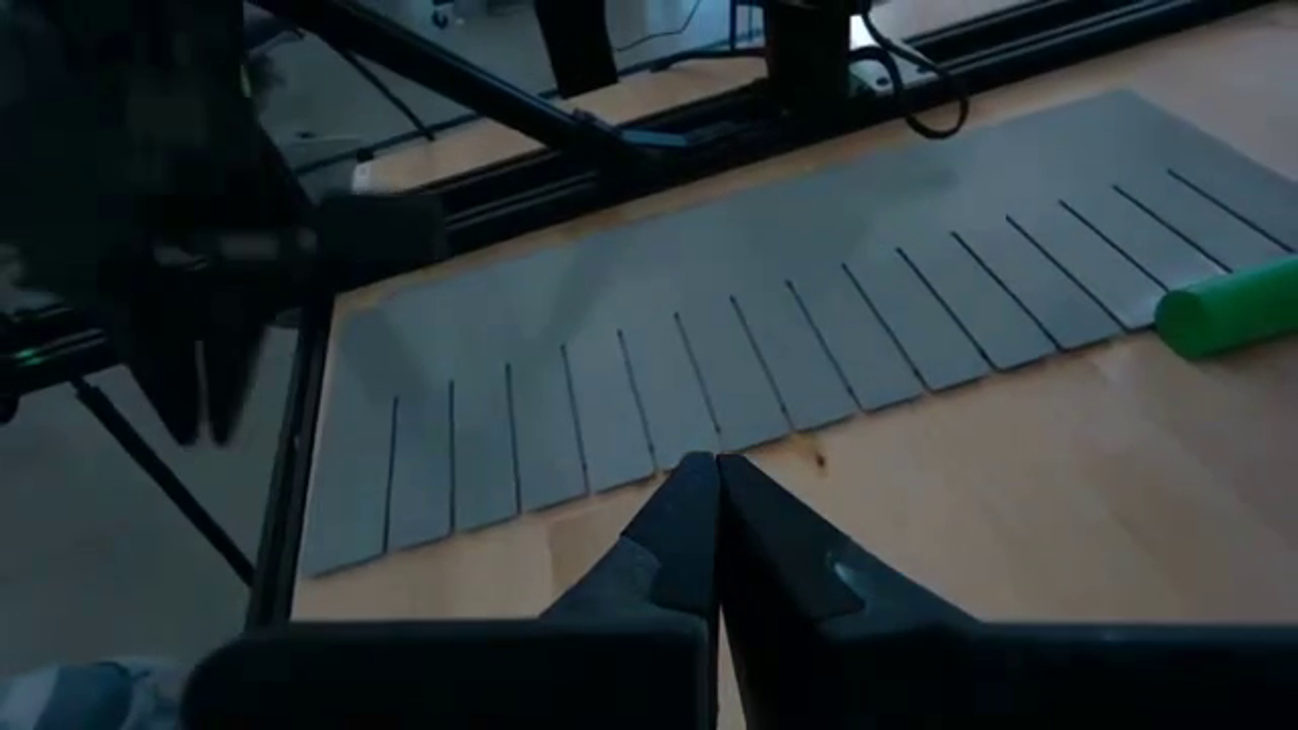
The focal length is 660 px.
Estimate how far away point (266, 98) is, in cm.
199.6
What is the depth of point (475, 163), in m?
0.51
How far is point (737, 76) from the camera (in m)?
0.53
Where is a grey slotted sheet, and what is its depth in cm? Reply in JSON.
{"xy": [812, 345], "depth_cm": 33.8}
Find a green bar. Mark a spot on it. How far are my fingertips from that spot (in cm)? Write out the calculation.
Where the fingertips would meet: at (718, 480), depth ≈ 10.9 cm
Green bar: at (1236, 311), depth ≈ 27.6 cm
Forward = object depth − fingertip depth = 27.6 − 10.9 = 16.7 cm
Right of the fingertips ≈ 23.7 cm
Down from the fingertips ≈ -4.3 cm
Straight-line distance = √(forward² + right² + down²) = √(16.7² + 23.7² + (-4.3)²) = 29.3 cm
